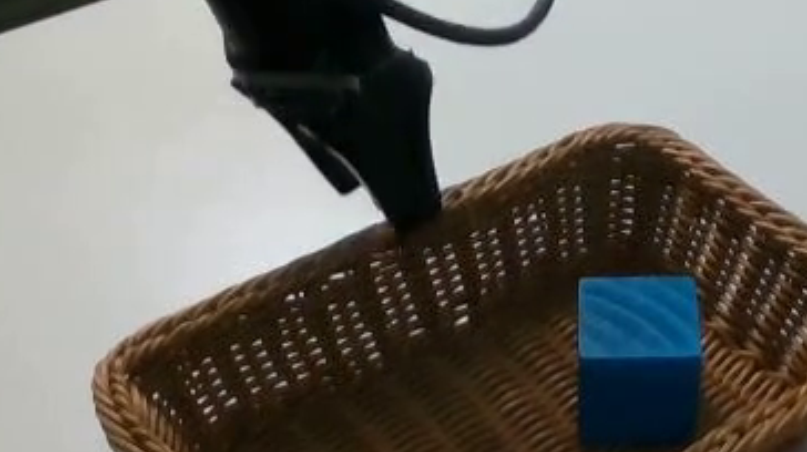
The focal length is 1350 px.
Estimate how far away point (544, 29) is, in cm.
84.2
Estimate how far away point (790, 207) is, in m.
0.71
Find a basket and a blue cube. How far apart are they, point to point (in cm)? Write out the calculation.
Basket: pixel (349, 433), depth ≈ 59.4 cm
Blue cube: pixel (639, 322), depth ≈ 55.3 cm
Offset in the image plane ≈ 13.1 cm
Depth offset = 59.4 - 55.3 = 4.1 cm
Straight-line distance = √(offset in the image plane² + depth offset²) = √(13.1² + 4.1²) = 13.7 cm
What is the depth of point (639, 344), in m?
0.54
